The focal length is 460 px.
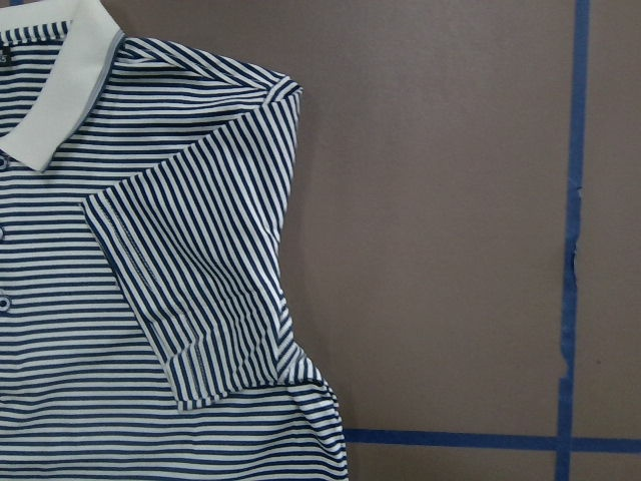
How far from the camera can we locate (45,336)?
32.0 centimetres

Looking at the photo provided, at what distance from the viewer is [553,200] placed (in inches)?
12.54

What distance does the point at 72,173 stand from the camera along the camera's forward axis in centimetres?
32.7

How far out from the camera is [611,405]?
12.38 inches

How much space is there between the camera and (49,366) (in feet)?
1.046

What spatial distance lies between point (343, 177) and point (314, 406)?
6.10 inches

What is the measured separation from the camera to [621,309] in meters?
0.316

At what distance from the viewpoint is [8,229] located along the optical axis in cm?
32.3

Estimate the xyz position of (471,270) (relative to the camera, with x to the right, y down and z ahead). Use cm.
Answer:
(10.3, 2.1, 31.9)

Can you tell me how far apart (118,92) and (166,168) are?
66 mm

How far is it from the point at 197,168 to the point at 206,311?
0.325ft

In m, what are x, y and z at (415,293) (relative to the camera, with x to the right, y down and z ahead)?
(0.064, 0.037, 0.320)

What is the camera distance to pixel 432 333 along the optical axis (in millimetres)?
319

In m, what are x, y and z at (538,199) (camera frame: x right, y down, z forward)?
(0.149, -0.027, 0.319)

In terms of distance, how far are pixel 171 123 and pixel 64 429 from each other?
224 millimetres

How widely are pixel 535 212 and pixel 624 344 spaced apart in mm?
108

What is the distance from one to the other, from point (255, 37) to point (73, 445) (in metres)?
0.311

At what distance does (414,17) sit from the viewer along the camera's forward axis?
1.064 ft
